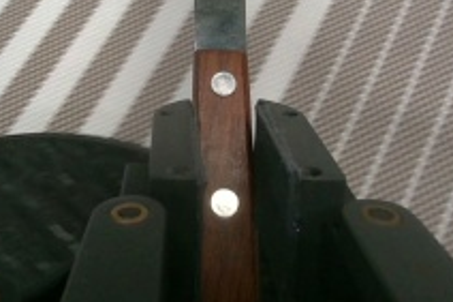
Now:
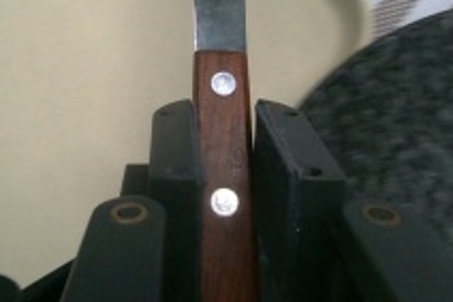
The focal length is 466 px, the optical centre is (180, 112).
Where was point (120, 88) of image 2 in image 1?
out of view
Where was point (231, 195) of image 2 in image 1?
moved
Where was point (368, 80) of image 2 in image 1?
out of view
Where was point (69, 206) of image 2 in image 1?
out of view
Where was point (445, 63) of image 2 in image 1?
out of view
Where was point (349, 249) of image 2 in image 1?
on the gripper
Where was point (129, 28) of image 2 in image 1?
out of view
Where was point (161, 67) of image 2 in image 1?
out of view
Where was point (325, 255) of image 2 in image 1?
on the gripper
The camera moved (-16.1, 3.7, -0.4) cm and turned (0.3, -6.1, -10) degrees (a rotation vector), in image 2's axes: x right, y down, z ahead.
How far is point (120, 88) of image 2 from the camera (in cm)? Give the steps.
Same point in image 1: out of view, so can't triangulate
Depth: about 17.8 cm
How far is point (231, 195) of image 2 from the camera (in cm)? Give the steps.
Same point in image 1: it moved, so can't triangulate
Depth: about 9.0 cm
